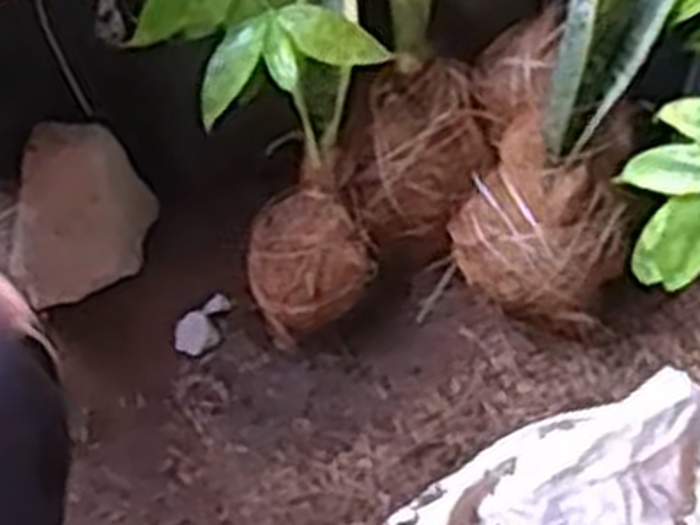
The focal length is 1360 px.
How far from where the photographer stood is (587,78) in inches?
30.60

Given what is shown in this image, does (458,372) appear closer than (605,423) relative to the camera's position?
No

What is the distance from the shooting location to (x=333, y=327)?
0.865 m

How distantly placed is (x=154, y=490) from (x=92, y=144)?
0.217 m

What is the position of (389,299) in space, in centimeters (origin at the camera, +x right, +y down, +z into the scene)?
(2.5, 2.4, 86.7)

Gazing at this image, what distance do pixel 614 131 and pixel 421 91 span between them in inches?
4.71

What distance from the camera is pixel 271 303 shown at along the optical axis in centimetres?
82.6

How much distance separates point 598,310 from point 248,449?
23.6 centimetres

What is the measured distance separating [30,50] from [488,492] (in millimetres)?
370

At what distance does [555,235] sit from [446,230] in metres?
0.072

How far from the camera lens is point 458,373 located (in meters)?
0.850

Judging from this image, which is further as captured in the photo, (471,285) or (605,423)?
(471,285)

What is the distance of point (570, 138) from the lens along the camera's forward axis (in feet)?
2.603

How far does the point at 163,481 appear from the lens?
830 millimetres

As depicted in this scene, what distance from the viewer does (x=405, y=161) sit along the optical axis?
0.821 metres

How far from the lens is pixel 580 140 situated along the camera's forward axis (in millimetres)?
790

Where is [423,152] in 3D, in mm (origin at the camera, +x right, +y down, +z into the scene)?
(44, -66, 822)

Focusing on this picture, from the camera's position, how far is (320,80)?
807 mm

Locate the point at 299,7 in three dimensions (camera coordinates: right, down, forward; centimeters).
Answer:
(-2.9, -14.5, 77.9)

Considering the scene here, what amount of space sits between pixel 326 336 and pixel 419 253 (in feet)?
0.259
